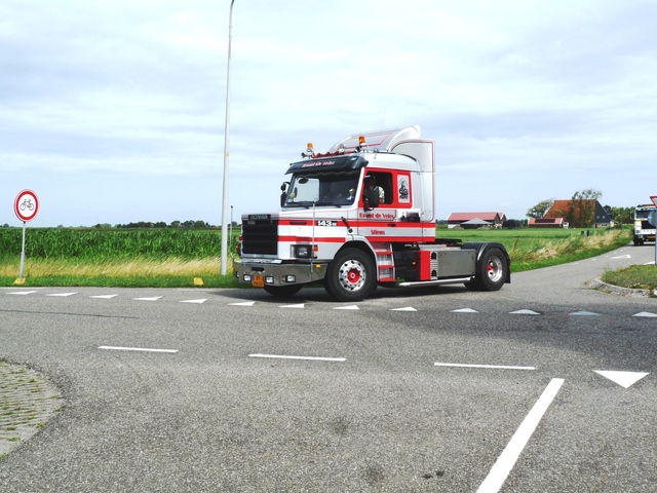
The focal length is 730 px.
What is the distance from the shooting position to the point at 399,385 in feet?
21.2

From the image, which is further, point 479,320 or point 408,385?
point 479,320

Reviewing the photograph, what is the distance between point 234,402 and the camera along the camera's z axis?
5832mm

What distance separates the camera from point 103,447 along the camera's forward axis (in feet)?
15.2

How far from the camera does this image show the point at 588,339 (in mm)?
9117

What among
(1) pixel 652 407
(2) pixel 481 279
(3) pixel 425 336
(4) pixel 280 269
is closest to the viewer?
(1) pixel 652 407

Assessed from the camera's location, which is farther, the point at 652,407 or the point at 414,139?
the point at 414,139

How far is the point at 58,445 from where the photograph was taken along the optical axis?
4684mm

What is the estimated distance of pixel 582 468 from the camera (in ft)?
13.8

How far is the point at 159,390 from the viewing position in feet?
20.6

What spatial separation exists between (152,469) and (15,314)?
846 cm

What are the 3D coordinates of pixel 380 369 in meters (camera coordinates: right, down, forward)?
(0.52, 1.22, 7.24)

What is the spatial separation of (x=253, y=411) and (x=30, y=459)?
1.67m

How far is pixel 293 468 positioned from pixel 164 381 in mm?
2757

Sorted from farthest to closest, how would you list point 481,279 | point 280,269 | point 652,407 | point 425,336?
point 481,279 > point 280,269 > point 425,336 > point 652,407

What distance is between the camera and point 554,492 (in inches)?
151

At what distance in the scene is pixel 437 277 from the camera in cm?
1514

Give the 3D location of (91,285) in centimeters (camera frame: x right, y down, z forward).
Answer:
(-579, 94, 1780)

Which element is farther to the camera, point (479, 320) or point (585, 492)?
point (479, 320)

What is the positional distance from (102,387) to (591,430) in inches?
159

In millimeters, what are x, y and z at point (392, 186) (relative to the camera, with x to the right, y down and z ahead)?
(1274, -1193, 14453)

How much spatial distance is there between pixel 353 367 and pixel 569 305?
697cm

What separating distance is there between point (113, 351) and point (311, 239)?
223 inches
